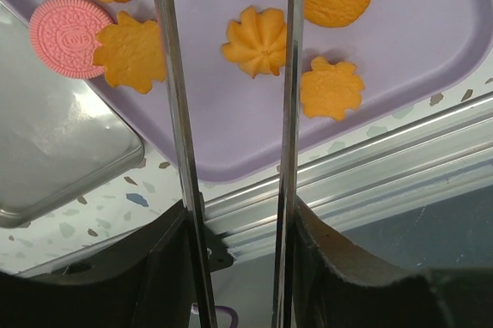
Prompt: If a flashlight at the pink round were aimed straight at the orange flower cookie, which way across the photo would its beam point, left or right?
Response: Right

Prompt: Suppose the image is rotated so its left edge becomes the top edge. Would the pink round be below or above the orange flower cookie?
Response: Above

